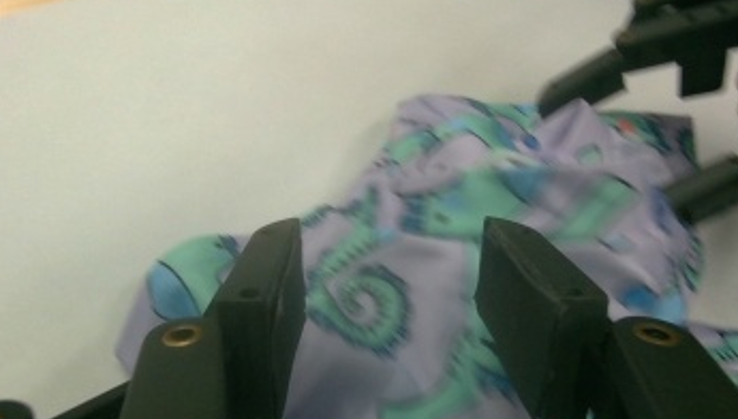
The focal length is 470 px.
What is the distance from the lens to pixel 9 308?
0.159m

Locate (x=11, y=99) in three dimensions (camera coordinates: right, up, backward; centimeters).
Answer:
(-18.6, 5.8, -23.4)

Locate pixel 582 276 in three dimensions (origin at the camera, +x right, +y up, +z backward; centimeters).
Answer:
(3.5, -1.1, -7.8)

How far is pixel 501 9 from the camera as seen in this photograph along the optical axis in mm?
384

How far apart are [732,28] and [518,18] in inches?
7.60

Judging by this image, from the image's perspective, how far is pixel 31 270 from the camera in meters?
0.171

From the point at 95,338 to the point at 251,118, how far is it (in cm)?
13.5

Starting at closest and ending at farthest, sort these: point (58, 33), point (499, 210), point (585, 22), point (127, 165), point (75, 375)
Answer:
point (75, 375), point (499, 210), point (127, 165), point (58, 33), point (585, 22)

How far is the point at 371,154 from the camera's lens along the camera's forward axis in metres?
0.241

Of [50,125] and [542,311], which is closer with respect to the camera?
[542,311]

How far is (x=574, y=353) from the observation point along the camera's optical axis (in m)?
0.073

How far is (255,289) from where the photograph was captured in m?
0.073

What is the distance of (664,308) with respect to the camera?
16.1cm

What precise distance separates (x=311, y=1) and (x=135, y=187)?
0.694ft

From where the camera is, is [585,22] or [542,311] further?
[585,22]

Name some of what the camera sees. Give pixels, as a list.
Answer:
- cloth (428, 281)

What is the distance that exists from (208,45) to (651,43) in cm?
23.8

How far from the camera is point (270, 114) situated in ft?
0.828
